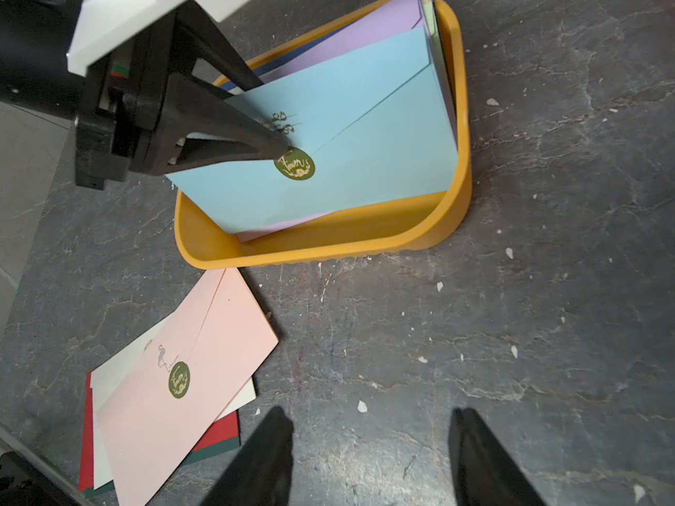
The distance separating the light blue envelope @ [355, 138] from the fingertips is 16 centimetres.
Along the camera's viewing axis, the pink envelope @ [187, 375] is 33 centimetres out.
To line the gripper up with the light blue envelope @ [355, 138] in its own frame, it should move 1 centimetre left and 4 centimetres up.
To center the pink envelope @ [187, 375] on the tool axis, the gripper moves 18 centimetres left and 18 centimetres down.
